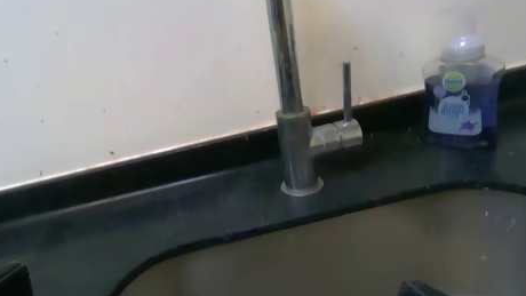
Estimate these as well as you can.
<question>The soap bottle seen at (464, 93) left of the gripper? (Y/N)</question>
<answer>N</answer>
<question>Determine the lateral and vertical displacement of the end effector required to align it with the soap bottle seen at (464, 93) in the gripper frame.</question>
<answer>Right 26.1 centimetres, then down 5.0 centimetres</answer>
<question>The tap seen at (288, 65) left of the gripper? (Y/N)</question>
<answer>N</answer>
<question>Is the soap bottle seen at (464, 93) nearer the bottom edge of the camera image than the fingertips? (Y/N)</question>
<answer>N</answer>
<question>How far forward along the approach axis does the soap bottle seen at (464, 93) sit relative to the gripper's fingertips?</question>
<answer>About 31.1 centimetres</answer>
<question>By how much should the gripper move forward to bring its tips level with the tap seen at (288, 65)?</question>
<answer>About 28.1 centimetres</answer>
